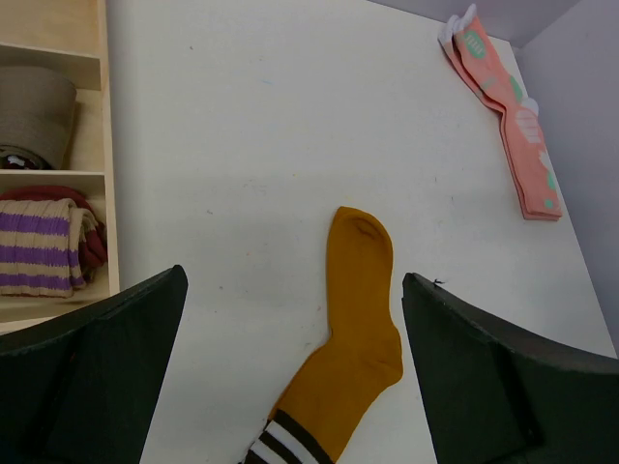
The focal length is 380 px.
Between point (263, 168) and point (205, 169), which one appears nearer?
point (205, 169)

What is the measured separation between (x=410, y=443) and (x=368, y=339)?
0.117m

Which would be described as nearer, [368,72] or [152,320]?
[152,320]

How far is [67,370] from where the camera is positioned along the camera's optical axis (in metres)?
0.077

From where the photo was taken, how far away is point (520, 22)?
26.72 inches

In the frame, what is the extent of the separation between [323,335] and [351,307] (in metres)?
0.043

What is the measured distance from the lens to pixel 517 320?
0.513m

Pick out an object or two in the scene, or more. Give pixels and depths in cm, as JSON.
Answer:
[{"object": "pink sock", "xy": [508, 107], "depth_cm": 61.6}]

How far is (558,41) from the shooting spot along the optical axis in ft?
2.245

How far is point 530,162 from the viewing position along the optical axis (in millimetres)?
604

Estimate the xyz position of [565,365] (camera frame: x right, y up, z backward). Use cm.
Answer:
(4.4, -2.3, -6.4)

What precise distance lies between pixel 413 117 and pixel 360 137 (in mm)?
109

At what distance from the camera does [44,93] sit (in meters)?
0.292

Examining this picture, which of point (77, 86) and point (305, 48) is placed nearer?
point (77, 86)

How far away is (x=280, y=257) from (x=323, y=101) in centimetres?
21.7

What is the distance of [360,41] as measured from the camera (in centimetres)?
54.0

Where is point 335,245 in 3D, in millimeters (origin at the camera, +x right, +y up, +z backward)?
(30, -12, -419)

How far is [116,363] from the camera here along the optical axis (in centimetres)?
9.7
